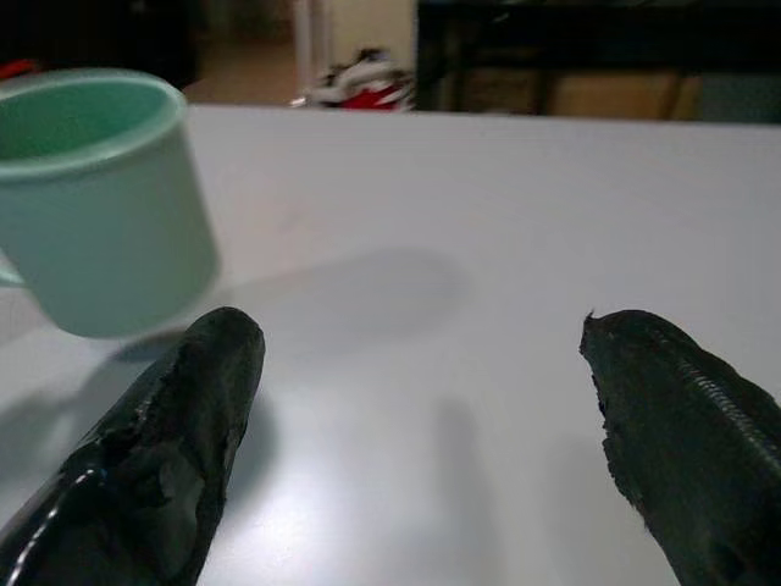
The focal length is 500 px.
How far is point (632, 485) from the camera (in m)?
0.085
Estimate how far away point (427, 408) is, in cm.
22.6
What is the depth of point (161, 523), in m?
0.064
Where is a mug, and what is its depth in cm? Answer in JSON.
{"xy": [99, 202], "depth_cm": 17.5}
